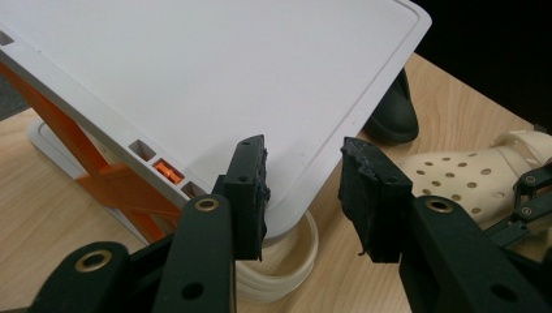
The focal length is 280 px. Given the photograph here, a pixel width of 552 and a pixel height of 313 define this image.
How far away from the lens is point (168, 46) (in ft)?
0.465

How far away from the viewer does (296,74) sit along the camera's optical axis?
0.152 metres

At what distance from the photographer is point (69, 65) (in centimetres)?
11.7

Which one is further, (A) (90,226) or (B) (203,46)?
(A) (90,226)

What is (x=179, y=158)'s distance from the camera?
0.328 ft

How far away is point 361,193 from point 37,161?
30.8 cm

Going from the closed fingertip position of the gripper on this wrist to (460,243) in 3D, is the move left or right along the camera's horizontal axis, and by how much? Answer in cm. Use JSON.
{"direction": "right", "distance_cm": 2.8}

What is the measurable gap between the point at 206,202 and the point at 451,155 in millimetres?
308

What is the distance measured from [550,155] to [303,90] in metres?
0.267

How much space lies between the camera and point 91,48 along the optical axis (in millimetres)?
127

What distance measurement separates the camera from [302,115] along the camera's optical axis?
129mm

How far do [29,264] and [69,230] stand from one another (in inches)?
1.32

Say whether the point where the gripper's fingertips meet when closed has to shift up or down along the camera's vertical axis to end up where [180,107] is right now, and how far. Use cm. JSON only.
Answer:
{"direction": "up", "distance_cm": 2.2}

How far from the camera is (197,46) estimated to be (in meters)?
0.148

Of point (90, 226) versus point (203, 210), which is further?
point (90, 226)

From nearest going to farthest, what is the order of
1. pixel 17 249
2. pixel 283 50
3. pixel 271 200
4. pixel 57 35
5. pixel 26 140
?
pixel 271 200, pixel 57 35, pixel 283 50, pixel 17 249, pixel 26 140

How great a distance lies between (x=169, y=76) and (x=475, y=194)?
0.286m

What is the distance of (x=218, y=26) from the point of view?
16.4cm

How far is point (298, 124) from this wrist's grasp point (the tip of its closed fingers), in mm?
21

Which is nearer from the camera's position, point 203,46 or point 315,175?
point 315,175

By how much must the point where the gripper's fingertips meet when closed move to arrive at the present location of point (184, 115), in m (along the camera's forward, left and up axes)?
(0.002, 0.047, 0.019)

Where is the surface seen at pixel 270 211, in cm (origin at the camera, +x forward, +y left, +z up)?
(9.2, 0.2, -1.8)

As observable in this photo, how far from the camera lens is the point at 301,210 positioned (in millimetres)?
93

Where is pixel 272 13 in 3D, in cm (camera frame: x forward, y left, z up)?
(18.2, 0.2, 9.2)

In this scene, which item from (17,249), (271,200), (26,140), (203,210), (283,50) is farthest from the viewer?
(26,140)

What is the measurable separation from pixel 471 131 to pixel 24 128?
574 mm

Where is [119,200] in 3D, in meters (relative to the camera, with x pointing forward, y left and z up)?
(0.184, 0.103, -0.029)
